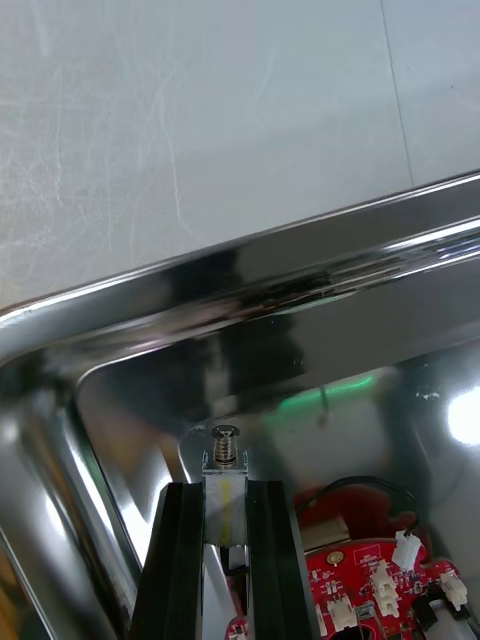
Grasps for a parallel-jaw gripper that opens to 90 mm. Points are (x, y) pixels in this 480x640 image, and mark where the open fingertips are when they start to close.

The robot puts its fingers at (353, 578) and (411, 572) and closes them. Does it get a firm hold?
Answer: Yes

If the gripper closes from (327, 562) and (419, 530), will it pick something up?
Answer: No

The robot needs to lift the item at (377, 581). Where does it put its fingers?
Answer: [[353, 576], [414, 583]]

